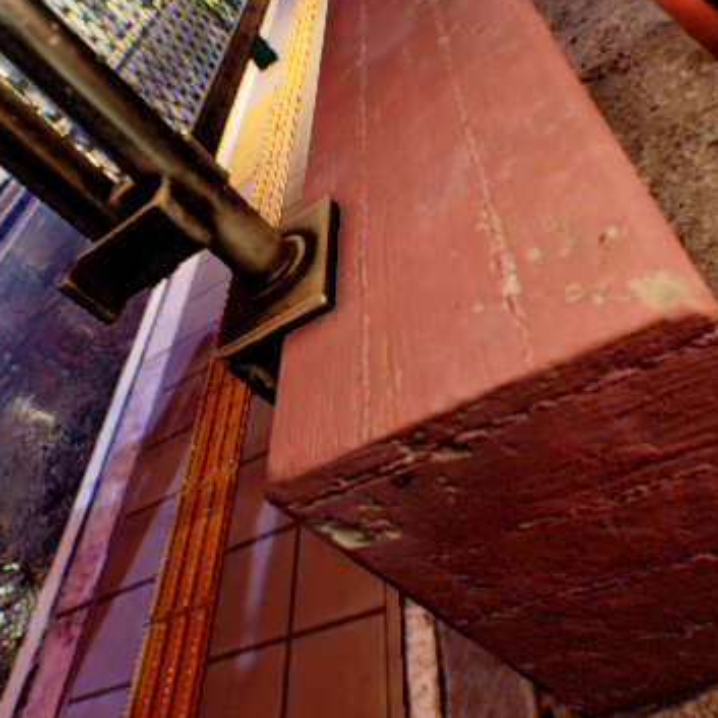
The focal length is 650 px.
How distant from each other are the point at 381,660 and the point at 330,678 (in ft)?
0.53

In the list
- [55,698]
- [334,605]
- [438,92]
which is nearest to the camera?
[438,92]

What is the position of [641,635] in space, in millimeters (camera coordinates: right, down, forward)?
(408, 393, 1018)

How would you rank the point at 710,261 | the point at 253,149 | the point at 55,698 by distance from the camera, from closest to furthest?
the point at 710,261 → the point at 55,698 → the point at 253,149

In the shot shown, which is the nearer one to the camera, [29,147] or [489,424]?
[489,424]

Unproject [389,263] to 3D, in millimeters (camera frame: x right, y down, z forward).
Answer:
(39, -128, 838)

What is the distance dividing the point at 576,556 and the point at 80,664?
2.23m

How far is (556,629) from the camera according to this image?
1007mm

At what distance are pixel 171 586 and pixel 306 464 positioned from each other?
6.27ft

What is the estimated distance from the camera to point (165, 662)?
2.20 meters

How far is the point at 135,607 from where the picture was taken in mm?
2462

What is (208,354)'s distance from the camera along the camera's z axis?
10.7 ft

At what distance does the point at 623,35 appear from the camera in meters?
2.20

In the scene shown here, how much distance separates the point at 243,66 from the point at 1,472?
13.3 feet

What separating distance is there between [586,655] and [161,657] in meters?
1.58

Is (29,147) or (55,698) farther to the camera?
(55,698)

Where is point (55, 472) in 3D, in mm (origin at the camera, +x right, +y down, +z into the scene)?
(-1871, 677, 4059)

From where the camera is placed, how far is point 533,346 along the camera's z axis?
0.61 metres

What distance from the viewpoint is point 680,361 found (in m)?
0.59

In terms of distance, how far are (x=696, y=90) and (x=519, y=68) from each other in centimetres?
121

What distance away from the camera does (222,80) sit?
1.45 m

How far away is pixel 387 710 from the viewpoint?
1.65 m

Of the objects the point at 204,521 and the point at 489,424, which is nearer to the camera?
the point at 489,424
